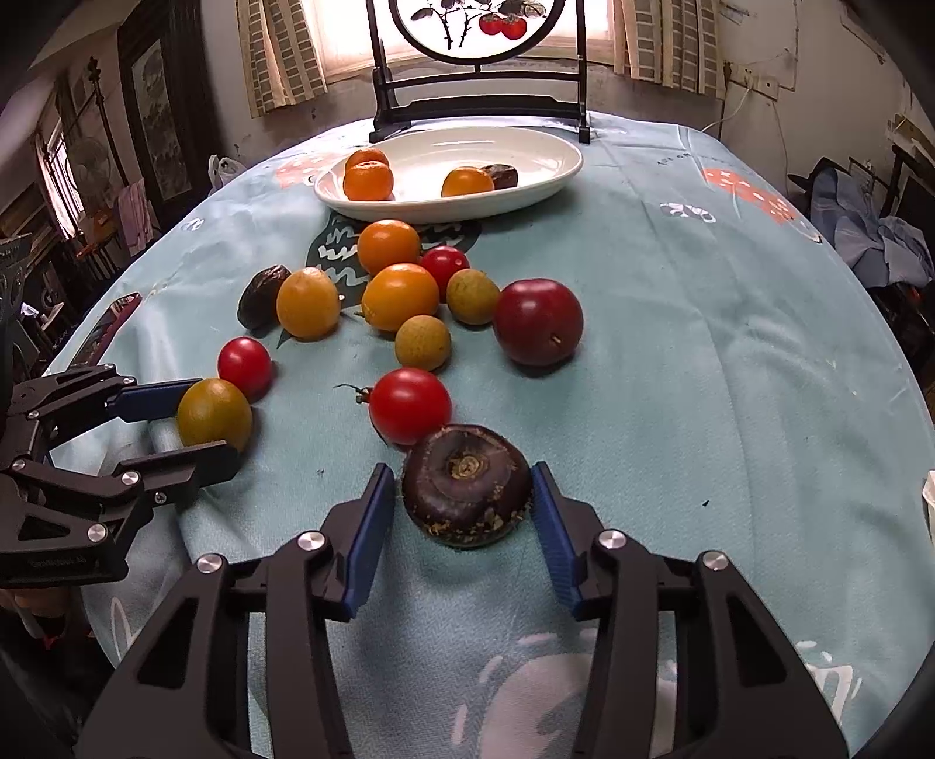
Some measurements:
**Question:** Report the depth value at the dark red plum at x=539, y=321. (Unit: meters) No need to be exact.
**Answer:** It's about 0.14 m away.

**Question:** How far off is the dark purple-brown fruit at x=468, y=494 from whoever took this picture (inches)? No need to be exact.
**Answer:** Around 4 in.

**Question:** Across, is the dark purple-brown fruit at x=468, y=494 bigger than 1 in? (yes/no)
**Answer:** yes

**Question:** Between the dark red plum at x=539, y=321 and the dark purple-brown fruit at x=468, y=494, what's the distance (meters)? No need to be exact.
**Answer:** It comes to 0.07 m.

